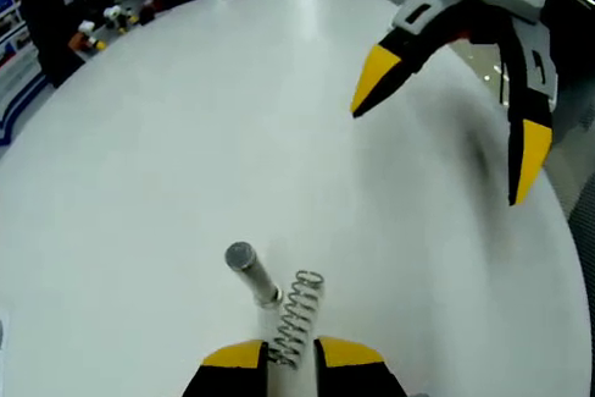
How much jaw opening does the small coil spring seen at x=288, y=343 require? 1.8 cm
